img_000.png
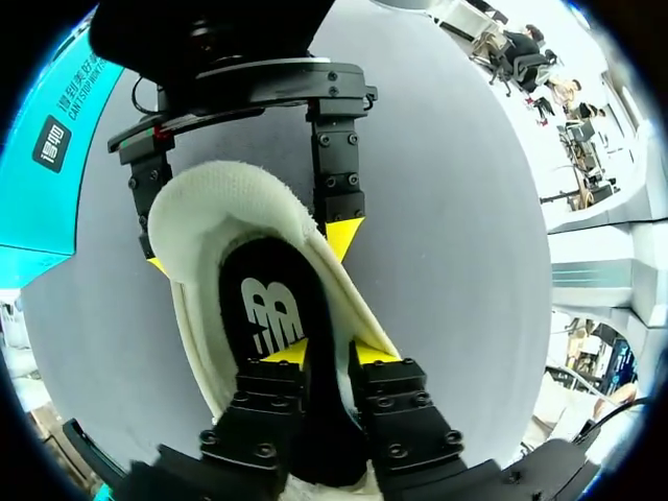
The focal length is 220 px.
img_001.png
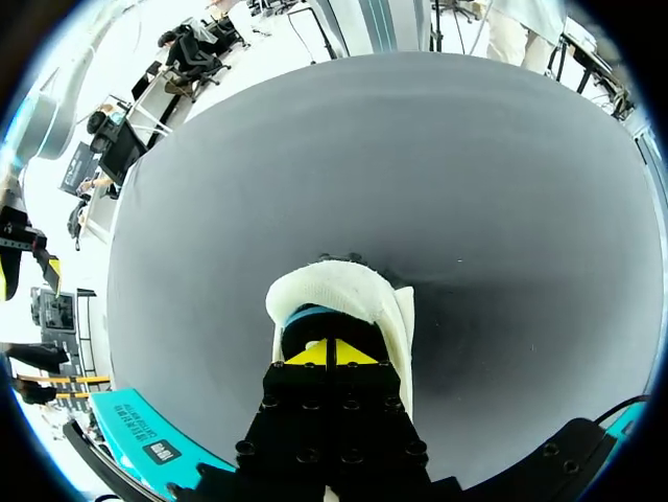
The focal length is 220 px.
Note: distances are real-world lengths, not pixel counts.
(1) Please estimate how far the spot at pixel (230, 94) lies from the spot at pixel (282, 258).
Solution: 243.3 centimeters
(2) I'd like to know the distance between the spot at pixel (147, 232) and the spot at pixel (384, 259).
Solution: 44.8 centimeters
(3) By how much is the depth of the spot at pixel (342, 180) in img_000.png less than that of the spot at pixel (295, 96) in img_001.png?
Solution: 16.8 centimeters
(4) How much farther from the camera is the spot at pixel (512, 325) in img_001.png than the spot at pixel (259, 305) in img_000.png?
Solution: 3.4 centimeters
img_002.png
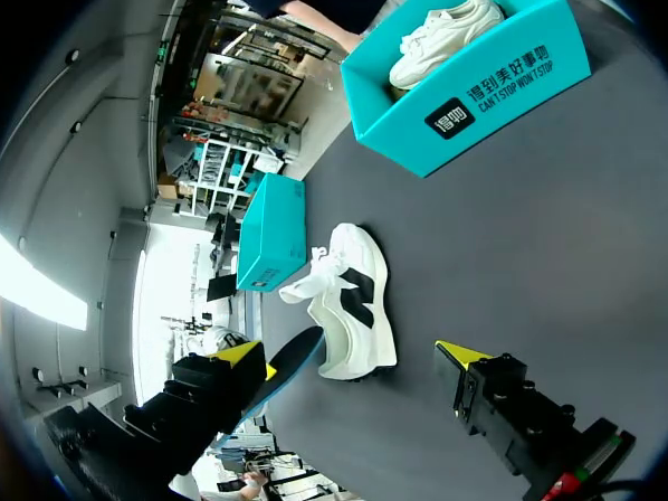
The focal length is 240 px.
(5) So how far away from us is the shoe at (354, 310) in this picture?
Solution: 35.5 centimeters
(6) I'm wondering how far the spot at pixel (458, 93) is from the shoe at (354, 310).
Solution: 33.8 centimeters
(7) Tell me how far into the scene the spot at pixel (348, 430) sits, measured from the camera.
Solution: 40.9 centimeters
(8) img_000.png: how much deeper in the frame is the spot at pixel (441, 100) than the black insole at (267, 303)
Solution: 9.9 centimeters
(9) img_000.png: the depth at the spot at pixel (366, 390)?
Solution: 7.0 centimeters
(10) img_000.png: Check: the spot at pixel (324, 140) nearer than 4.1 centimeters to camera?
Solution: No
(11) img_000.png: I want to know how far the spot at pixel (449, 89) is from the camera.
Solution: 21.8 centimeters
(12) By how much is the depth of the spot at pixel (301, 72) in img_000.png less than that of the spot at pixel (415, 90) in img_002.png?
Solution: 14.3 centimeters
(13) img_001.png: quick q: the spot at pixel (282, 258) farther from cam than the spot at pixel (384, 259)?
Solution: Yes
